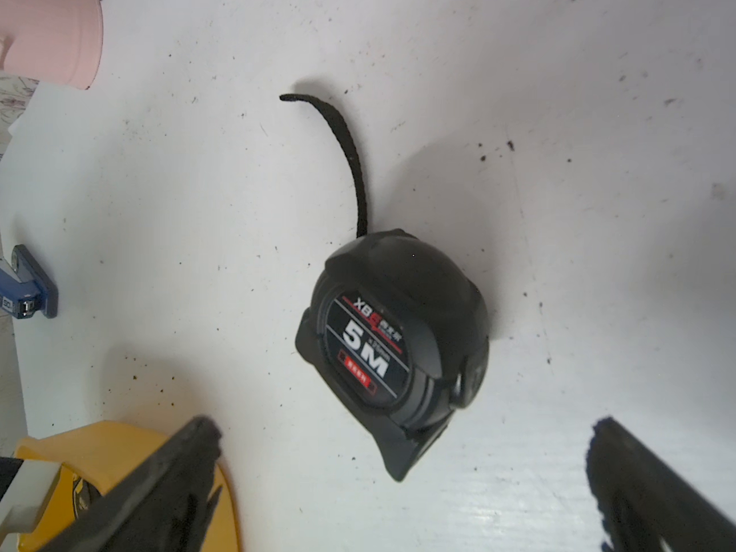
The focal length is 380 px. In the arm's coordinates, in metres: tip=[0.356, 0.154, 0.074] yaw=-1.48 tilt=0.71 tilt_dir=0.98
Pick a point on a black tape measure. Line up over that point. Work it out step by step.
Black tape measure: pixel (393, 333)
Going straight down, the gripper lands at: (456, 385)
Error right in the picture ~ -0.020 m
Error up in the picture ~ 0.014 m
Picture right, in the arm's axes = (cos(yaw), sin(yaw)) = (cos(-1.48), sin(-1.48)) = (0.091, -0.996)
Picture up, in the arm's axes = (-sin(yaw), cos(yaw)) = (0.996, 0.091)
Move = error right * picture right + error up * picture up = -0.020 * (0.091, -0.996) + 0.014 * (0.996, 0.091) = (0.012, 0.021) m
Goal = tip + move = (0.356, 0.154) + (0.012, 0.021) = (0.368, 0.175) m
Distance to move = sqrt(0.012**2 + 0.021**2) = 0.024 m
Already lined up (within 0.02 m)? 0.024 >= 0.02, so no
